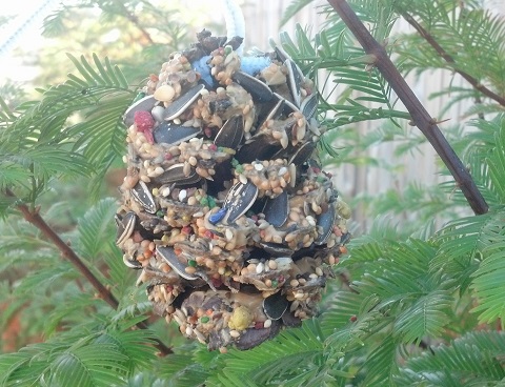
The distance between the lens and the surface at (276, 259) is 26 cm.
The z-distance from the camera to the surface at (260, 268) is 26 cm.
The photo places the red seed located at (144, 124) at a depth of 26 cm.
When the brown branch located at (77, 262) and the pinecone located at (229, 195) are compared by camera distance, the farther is the brown branch.
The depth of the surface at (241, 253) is 26 cm.
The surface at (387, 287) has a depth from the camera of 29 cm.
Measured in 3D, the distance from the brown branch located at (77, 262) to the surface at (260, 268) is 14 cm.
